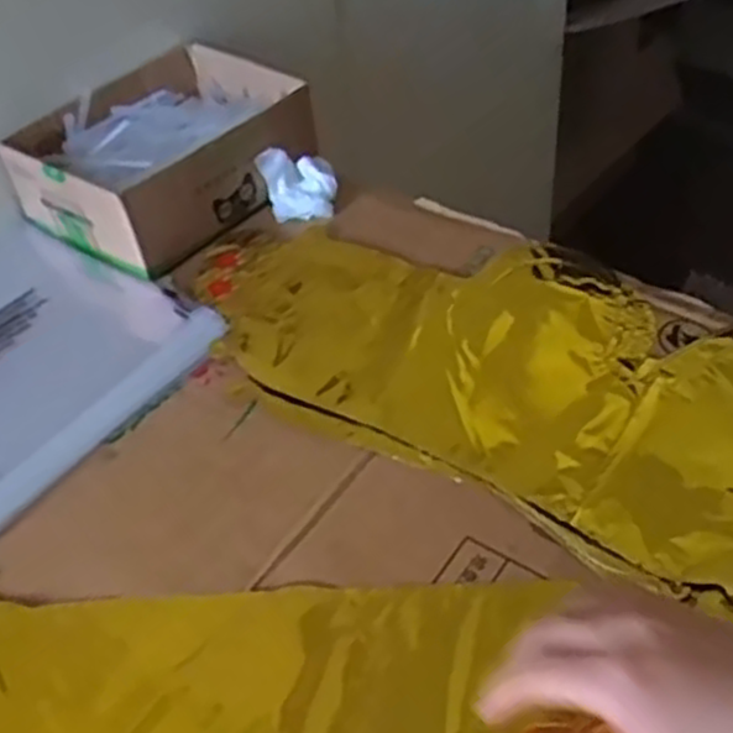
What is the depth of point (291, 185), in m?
0.648
